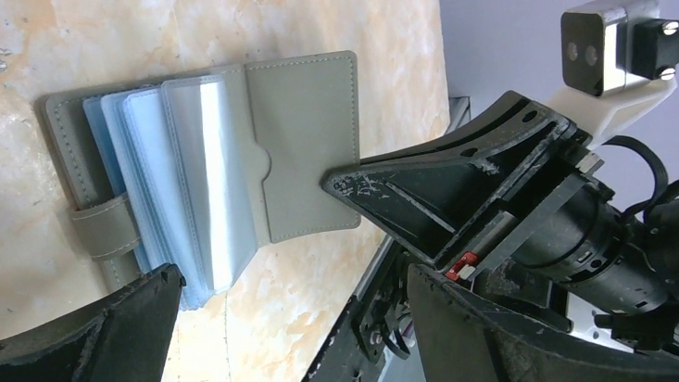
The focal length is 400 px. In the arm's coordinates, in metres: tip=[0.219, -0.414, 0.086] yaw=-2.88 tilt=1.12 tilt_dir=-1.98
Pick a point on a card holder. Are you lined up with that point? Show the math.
Card holder: pixel (290, 116)
Spot straight below the gripper: (206, 259)
Gap right in the picture ≈ 0.056 m
Gap up in the picture ≈ 0.071 m
Picture right, in the arm's axes = (cos(yaw), sin(yaw)) = (cos(-2.88), sin(-2.88)) = (-0.966, -0.259)
Picture up, in the arm's axes = (-sin(yaw), cos(yaw)) = (0.259, -0.966)
Move = gap right × picture right + gap up × picture up = 0.056 × (-0.966, -0.259) + 0.071 × (0.259, -0.966) = (-0.036, -0.083) m
Target = tip + move = (0.219, -0.414) + (-0.036, -0.083) = (0.183, -0.497) m
Distance to move = √((-0.036)² + (-0.083)²) = 0.090 m
Lined up (within 0.02 m)? 0.090 ≥ 0.02, so no
